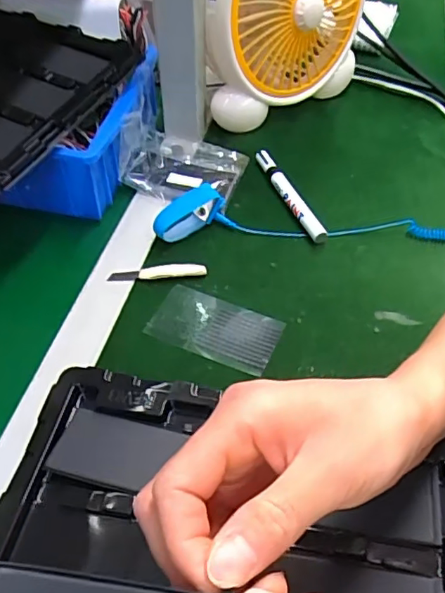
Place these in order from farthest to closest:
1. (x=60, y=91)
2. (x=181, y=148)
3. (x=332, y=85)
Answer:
1. (x=332, y=85)
2. (x=181, y=148)
3. (x=60, y=91)

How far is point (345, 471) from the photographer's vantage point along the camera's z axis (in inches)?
7.67

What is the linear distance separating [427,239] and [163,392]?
329 mm

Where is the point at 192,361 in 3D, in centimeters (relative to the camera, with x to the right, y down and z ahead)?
(-2.4, 5.4, 44.1)

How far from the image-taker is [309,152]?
61.2 cm

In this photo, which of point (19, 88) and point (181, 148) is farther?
point (181, 148)

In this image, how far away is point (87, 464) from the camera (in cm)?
31.5

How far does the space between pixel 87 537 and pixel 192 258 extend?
0.877 ft

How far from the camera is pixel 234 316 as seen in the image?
0.464 metres

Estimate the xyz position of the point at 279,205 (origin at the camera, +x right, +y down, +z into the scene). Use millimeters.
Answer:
(60, -95, 549)

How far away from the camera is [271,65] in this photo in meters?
0.624

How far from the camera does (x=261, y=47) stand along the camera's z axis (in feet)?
1.912

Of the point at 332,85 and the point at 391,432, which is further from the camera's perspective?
the point at 332,85

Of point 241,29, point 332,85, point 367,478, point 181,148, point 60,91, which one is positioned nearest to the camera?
point 367,478

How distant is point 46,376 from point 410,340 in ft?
0.996

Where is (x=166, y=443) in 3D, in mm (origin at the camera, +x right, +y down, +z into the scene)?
(-33, 89, 324)

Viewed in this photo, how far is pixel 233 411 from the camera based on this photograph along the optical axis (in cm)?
20.2

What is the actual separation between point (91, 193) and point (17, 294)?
116 mm

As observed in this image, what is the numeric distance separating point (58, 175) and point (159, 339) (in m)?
0.180

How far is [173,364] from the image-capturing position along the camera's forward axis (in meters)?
0.441

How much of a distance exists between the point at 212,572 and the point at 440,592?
166mm

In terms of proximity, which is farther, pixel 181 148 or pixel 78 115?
pixel 181 148

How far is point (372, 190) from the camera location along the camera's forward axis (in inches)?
22.61
